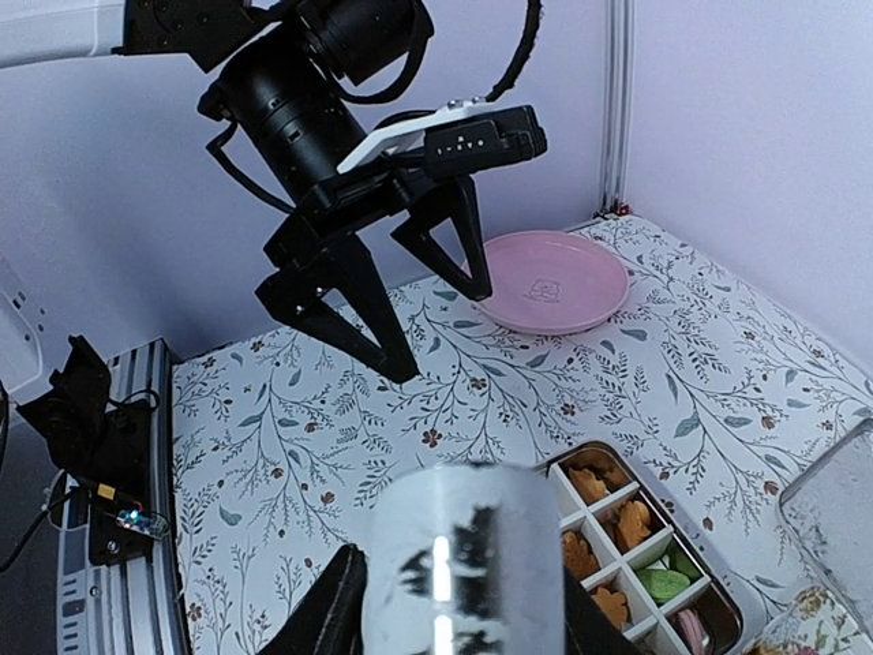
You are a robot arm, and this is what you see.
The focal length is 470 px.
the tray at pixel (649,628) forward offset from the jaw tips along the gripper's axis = 5 cm
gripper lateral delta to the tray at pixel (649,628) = 12 cm right
